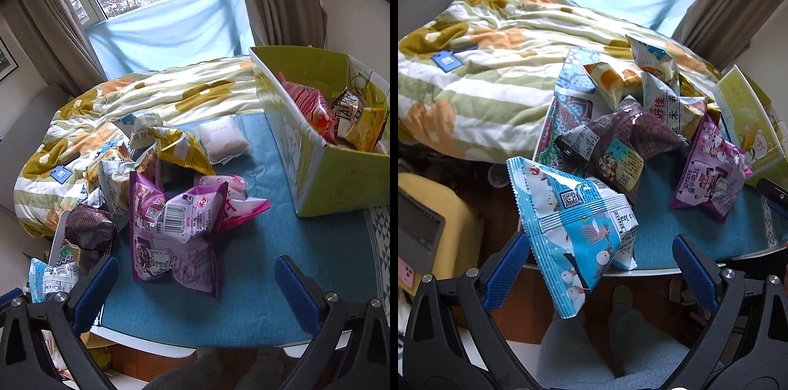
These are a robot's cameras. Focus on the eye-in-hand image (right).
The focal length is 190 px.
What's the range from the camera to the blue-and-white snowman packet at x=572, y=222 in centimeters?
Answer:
11.5
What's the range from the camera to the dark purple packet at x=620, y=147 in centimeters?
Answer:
17.3
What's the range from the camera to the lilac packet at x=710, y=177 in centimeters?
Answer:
20.4
